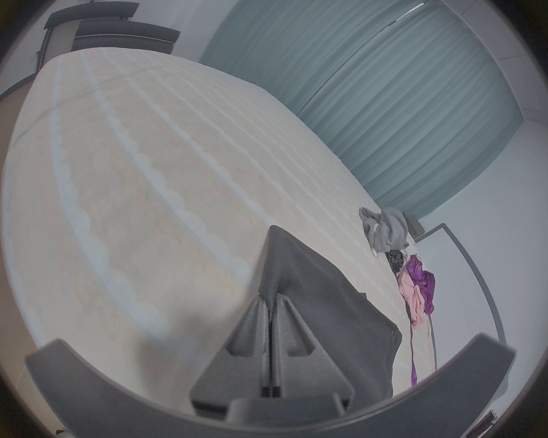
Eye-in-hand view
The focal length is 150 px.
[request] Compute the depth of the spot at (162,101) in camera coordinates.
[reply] 0.182 m
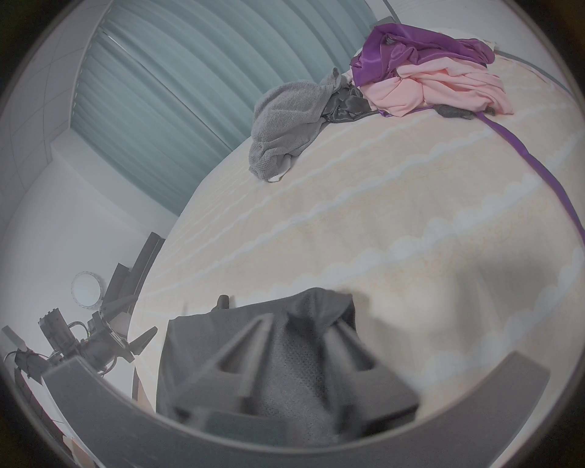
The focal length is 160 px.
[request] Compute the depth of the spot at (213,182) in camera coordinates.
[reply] 0.769 m
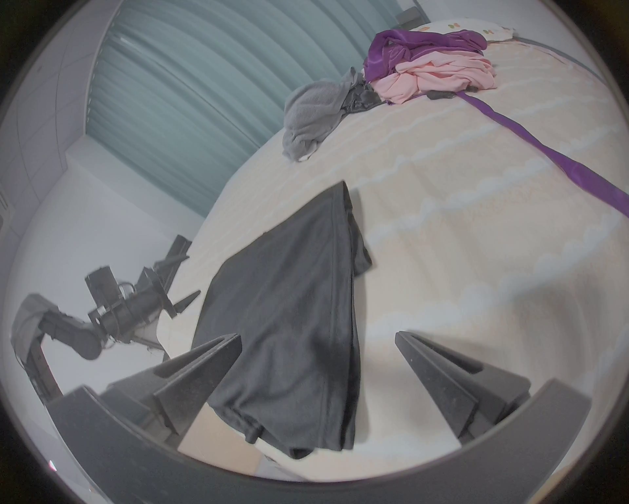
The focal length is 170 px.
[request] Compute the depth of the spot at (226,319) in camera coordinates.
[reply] 0.215 m
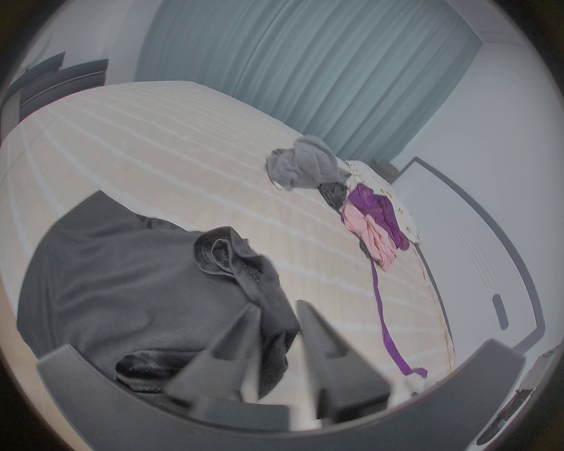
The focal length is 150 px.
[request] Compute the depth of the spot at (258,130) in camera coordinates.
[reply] 0.594 m
